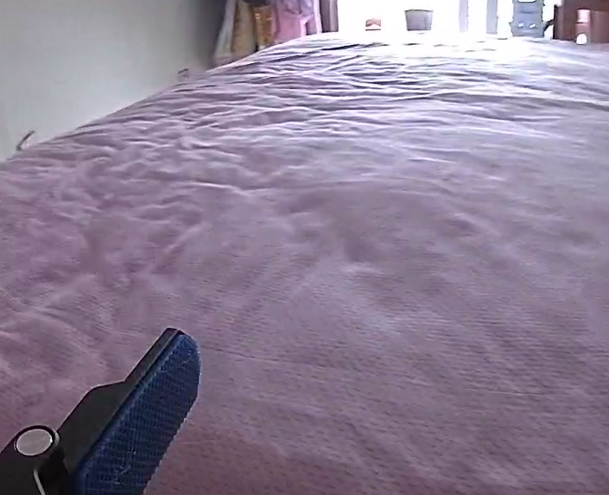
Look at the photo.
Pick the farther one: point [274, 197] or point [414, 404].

point [274, 197]

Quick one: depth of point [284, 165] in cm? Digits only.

52.3

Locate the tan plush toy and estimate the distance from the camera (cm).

tan plush toy not found

